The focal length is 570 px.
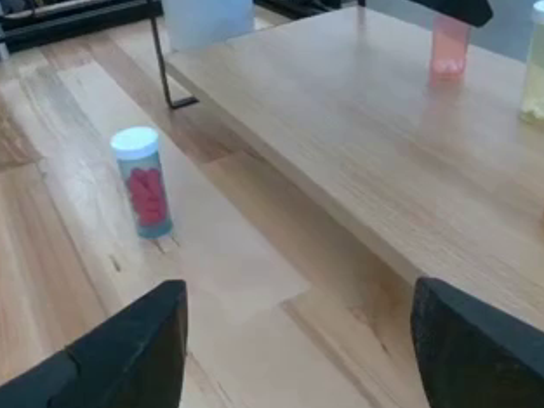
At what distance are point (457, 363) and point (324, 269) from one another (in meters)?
0.22

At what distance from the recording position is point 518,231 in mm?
244

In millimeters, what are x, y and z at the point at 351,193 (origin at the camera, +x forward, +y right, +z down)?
(277, 39, -5)

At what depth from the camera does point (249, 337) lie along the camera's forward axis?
26.6 cm

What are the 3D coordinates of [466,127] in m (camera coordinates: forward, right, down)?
(0.323, 0.110, -0.043)

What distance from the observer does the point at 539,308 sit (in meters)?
0.21

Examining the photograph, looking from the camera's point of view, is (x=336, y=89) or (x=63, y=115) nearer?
(x=336, y=89)

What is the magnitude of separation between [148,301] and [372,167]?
0.22 metres

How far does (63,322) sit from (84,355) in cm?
23.0

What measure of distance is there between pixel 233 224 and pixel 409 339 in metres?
0.13

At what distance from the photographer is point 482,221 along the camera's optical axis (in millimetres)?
251

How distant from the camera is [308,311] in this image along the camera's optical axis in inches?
10.92

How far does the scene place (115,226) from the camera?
0.35 metres

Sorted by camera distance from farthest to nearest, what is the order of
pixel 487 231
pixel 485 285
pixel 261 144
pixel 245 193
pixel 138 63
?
pixel 138 63
pixel 245 193
pixel 261 144
pixel 487 231
pixel 485 285

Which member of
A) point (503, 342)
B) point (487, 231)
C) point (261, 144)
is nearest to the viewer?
point (503, 342)

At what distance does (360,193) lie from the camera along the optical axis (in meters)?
0.28

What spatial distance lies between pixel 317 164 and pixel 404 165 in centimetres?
4.5

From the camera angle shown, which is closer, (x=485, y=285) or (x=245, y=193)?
(x=485, y=285)

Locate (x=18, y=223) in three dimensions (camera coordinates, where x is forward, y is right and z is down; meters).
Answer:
(0.358, -0.166, 0.013)

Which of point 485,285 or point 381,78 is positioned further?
point 381,78

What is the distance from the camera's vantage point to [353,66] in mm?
407

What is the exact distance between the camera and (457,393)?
3.41 inches

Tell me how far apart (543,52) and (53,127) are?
1.222ft
